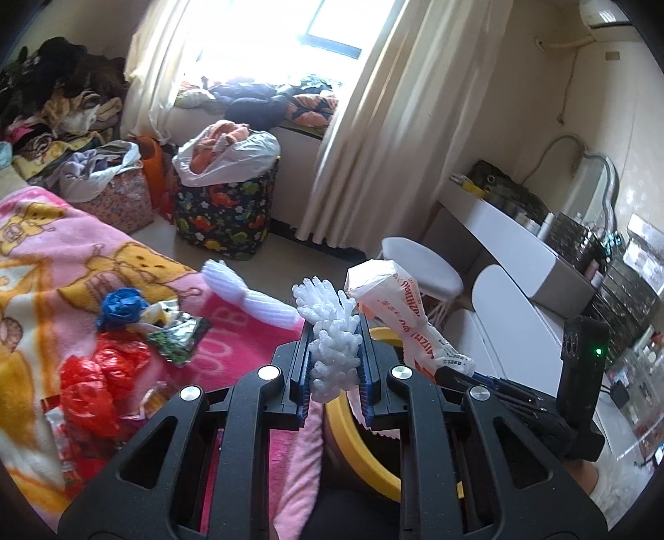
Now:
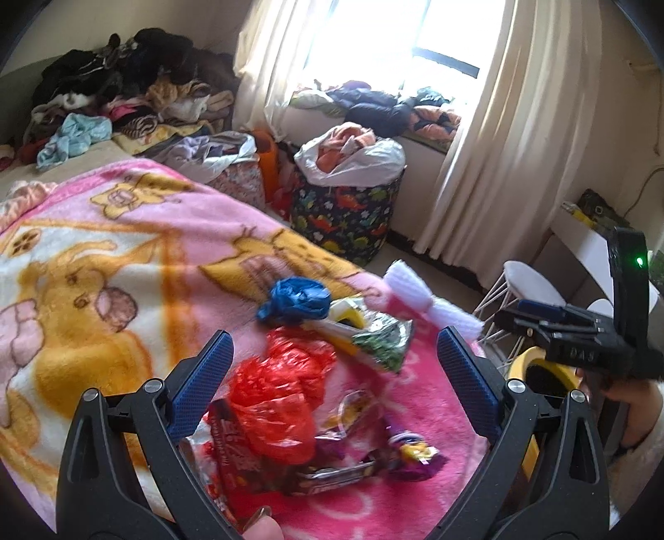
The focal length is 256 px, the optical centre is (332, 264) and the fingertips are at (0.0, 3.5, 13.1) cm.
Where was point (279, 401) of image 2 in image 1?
[80, 385]
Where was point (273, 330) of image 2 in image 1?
[101, 335]
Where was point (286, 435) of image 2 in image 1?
[86, 409]
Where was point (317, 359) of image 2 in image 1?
[127, 355]
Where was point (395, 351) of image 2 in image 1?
[178, 346]
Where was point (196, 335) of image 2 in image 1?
[56, 346]
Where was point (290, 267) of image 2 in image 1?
[121, 279]
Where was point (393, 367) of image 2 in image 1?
[177, 360]
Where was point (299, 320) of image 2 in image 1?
[121, 325]
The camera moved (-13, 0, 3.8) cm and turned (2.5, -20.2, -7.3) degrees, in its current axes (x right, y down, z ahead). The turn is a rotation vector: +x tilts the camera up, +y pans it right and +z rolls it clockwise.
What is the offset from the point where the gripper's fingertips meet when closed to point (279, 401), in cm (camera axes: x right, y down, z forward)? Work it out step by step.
In image 1: (80, 385)
Lens distortion: too large to triangulate
Depth by eye ≈ 12.9 cm
Right of the camera ≈ -3.0 cm
Down from the camera ≈ 7.8 cm
From the fingertips = (right, down, depth) - fingertips = (-3.0, 7.8, 12.9) - (0.0, 3.5, 13.1) = (-3.0, 4.3, -0.2) cm
Between the fingers? no
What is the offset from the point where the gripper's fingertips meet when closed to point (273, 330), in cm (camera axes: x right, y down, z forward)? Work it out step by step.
In image 1: (101, 335)
Lens distortion: too large to triangulate
Depth by eye ≈ 22.4 cm
Right of the camera ≈ -5.4 cm
Down from the camera ≈ 6.0 cm
From the fingertips = (right, down, depth) - fingertips = (-5.4, 6.0, 22.4) - (0.0, 3.5, 13.1) = (-5.4, 2.5, 9.3) cm
Between the fingers? no
